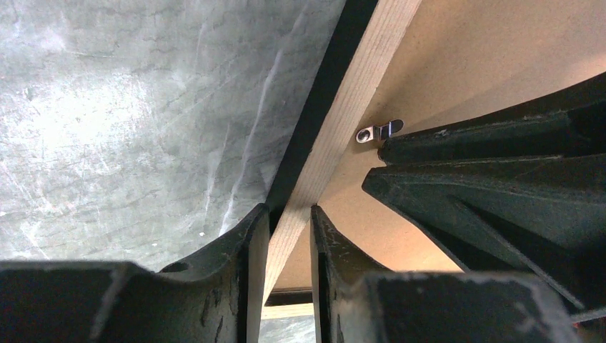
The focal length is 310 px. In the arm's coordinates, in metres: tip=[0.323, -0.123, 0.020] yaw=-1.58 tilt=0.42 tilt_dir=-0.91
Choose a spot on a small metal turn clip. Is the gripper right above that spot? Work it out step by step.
Small metal turn clip: pixel (375, 132)
Going straight down, the gripper lands at: (289, 209)
Offset right in the image: about 0.041 m
Offset up in the image: about 0.035 m
Image right, in the arm's axes = (cos(yaw), sin(yaw)) = (cos(-1.58), sin(-1.58)) = (-0.009, -1.000)
Image up, in the arm's axes = (-sin(yaw), cos(yaw)) = (1.000, -0.009)
Move = offset right * image right + offset up * image up = 0.041 * (-0.009, -1.000) + 0.035 * (1.000, -0.009) = (0.035, -0.041) m
New position = tip + move = (0.323, -0.123) + (0.035, -0.041) = (0.358, -0.164) m
Distance to move = sqrt(0.035^2 + (-0.041)^2) = 0.054 m
Lined up (within 0.02 m)? 0.054 >= 0.02, so no
